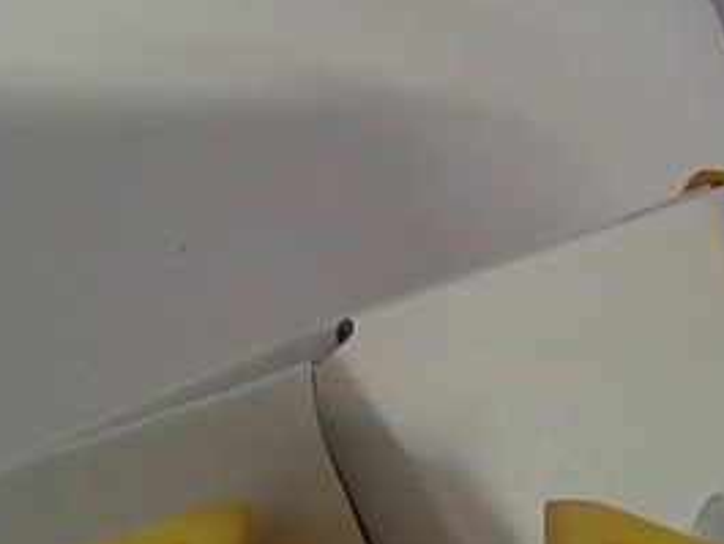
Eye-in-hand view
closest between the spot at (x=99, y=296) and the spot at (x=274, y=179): the spot at (x=99, y=296)
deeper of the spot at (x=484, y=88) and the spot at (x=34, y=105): the spot at (x=484, y=88)
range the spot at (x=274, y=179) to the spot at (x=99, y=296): 69 millimetres
